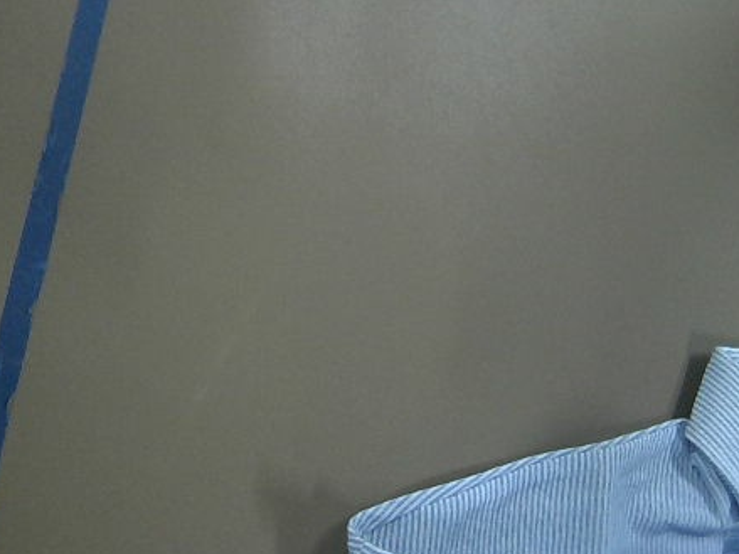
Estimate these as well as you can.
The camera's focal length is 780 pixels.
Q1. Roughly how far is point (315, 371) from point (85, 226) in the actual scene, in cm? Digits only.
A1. 9.8

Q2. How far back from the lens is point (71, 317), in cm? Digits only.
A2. 26.2

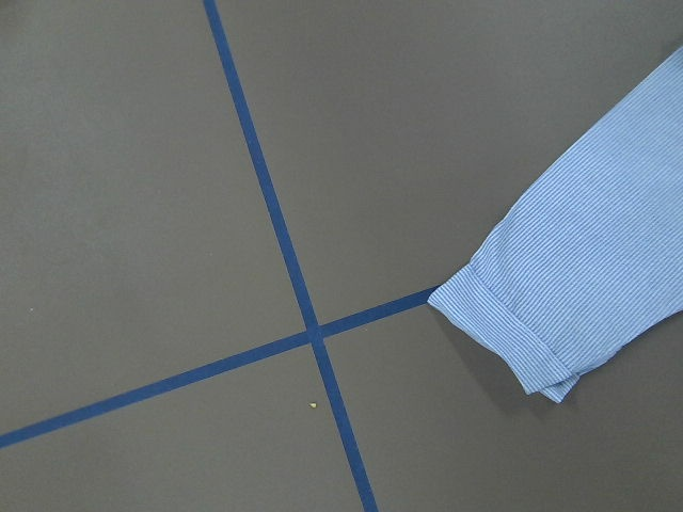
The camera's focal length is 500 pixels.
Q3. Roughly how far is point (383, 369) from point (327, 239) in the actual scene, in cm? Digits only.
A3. 10.9

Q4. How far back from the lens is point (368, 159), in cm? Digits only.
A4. 39.3

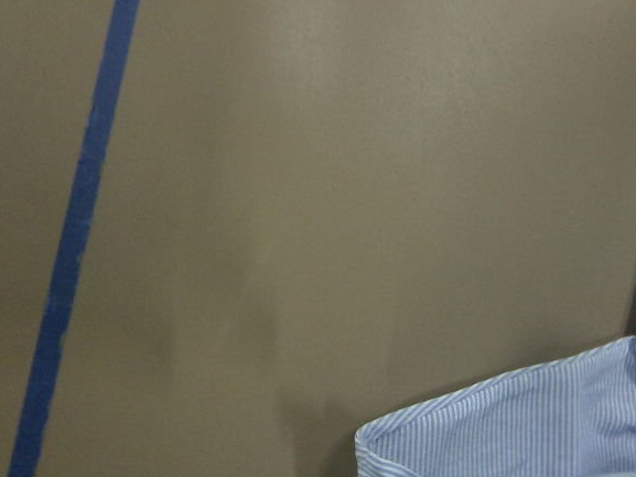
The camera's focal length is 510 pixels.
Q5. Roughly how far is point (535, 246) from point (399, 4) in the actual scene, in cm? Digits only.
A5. 14.2

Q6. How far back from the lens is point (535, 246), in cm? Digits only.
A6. 26.1

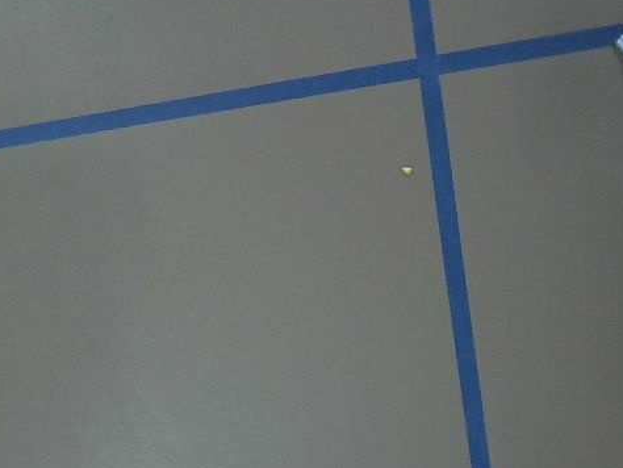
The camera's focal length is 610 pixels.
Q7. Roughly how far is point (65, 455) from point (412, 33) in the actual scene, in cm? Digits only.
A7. 29.9

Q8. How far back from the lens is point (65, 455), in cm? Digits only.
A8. 35.0

